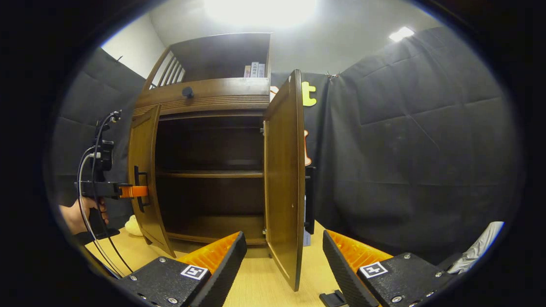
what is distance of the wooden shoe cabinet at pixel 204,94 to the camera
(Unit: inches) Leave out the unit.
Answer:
19.0
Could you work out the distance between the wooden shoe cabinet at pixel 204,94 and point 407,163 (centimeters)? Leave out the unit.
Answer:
92.9
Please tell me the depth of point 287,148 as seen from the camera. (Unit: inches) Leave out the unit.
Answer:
10.8
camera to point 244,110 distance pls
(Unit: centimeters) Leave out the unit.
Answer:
50.2
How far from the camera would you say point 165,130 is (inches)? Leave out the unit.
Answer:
24.4
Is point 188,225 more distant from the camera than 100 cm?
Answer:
no
